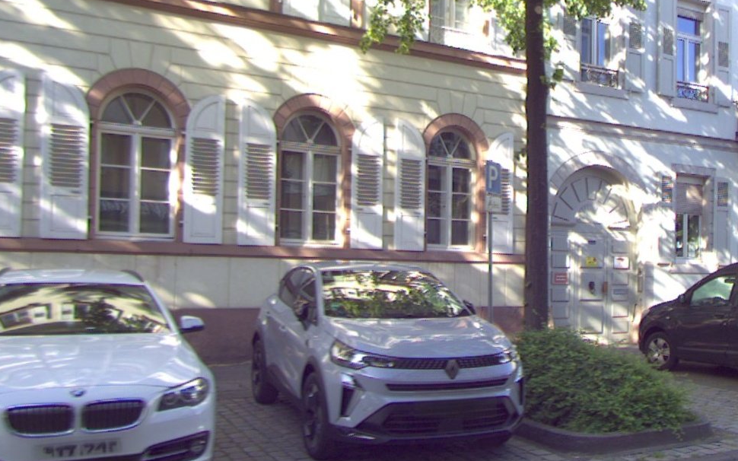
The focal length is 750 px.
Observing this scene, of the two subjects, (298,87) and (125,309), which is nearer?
(125,309)

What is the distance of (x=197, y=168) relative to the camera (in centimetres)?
1170

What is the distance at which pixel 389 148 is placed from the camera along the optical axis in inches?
512

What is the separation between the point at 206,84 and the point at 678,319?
800cm

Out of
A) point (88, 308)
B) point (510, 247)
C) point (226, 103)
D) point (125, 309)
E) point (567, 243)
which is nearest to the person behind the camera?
point (88, 308)

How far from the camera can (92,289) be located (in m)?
8.34

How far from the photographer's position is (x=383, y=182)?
13.0 metres

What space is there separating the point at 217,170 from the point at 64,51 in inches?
99.9

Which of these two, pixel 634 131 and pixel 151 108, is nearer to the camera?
pixel 151 108

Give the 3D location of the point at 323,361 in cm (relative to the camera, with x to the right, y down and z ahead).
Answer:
(-34, 98, 588)

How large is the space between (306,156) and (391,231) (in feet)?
6.16

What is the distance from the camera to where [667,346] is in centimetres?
1129

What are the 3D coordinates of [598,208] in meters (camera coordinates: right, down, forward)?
(4.76, -0.46, 15.14)

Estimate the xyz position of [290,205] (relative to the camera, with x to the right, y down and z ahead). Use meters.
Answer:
(-1.31, -0.40, 13.04)

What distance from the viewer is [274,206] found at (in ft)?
40.3

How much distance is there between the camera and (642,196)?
15262 millimetres

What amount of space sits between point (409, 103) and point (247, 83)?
2812mm

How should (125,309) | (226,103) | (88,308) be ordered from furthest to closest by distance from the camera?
(226,103) > (125,309) > (88,308)

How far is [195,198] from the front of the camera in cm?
1167

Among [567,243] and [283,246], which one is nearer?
[283,246]

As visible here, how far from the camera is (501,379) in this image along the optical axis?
599 cm

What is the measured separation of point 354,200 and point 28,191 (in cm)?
470

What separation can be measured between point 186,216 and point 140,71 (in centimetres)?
211
